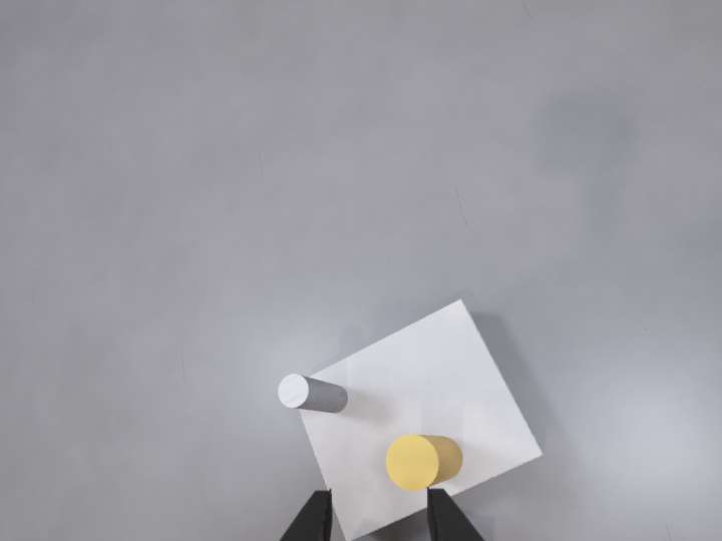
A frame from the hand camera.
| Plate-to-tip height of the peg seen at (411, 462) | 6.6 cm |
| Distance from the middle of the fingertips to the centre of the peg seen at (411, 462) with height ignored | 1.0 cm |
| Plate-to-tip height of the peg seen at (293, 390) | 5.4 cm |
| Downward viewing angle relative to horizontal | 65° |
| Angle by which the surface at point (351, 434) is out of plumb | 90° |
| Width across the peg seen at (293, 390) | 1.5 cm |
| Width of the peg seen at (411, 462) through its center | 2.1 cm |
